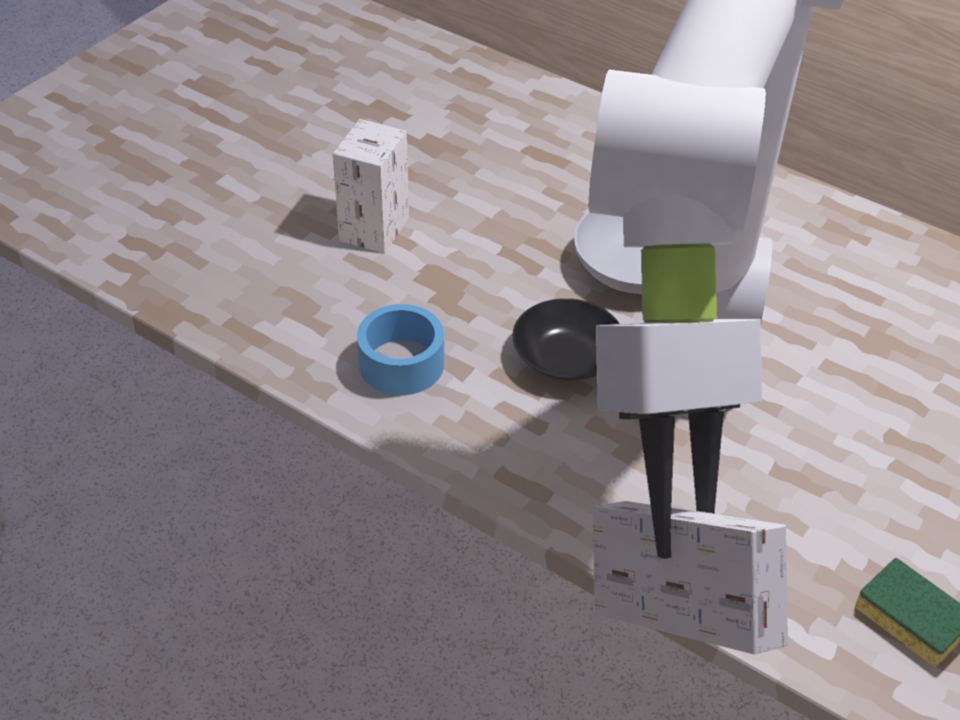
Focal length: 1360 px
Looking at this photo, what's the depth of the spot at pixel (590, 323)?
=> 1.56 m
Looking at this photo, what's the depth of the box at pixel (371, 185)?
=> 1.59 m
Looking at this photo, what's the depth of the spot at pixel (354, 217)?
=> 1.64 m
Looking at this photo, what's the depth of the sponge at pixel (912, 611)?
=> 1.28 m
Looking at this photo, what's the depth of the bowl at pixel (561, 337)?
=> 1.56 m
